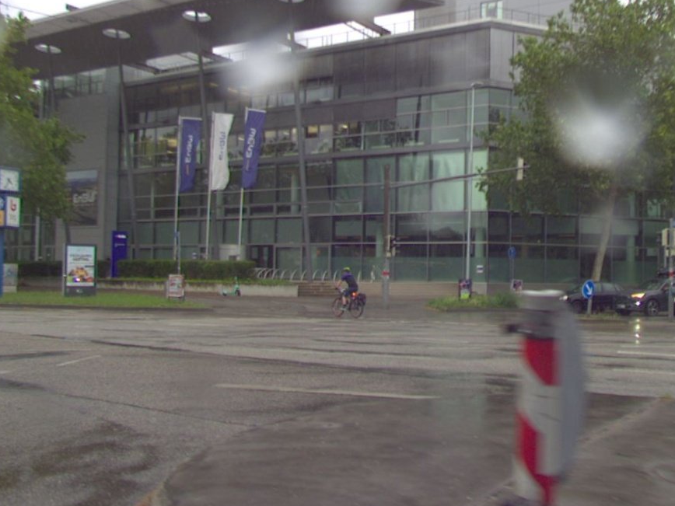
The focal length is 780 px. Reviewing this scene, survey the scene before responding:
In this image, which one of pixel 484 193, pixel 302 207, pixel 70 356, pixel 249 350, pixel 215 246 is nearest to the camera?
pixel 70 356

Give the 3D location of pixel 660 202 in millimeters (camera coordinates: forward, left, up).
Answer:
(41896, -18039, 2751)

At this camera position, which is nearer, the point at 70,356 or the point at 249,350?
the point at 70,356

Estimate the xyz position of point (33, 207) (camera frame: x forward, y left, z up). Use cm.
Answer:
(4729, 1776, 260)

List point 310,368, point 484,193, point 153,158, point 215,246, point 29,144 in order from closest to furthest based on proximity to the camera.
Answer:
point 310,368 → point 484,193 → point 29,144 → point 215,246 → point 153,158

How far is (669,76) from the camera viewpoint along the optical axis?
110ft

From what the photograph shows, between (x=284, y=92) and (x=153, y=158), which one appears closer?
(x=284, y=92)

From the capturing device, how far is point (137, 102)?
69298 mm

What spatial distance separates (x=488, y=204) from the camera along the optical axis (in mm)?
47580

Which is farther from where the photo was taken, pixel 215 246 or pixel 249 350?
pixel 215 246

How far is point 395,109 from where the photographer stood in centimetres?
5167

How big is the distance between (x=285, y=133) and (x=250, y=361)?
172ft

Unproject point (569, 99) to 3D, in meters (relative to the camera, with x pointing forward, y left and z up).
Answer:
(35.83, -11.01, 7.05)

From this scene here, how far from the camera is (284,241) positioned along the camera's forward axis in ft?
188

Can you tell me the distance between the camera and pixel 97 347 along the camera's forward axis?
46.1 feet

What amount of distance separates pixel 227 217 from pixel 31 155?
1808cm

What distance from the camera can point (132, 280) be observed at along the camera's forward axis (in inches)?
1826

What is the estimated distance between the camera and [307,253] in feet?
186

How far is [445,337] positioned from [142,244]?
172ft

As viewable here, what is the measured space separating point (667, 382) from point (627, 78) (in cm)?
2724

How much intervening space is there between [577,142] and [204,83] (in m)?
27.1

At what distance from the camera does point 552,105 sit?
40.7 meters

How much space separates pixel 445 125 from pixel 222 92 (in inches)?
794
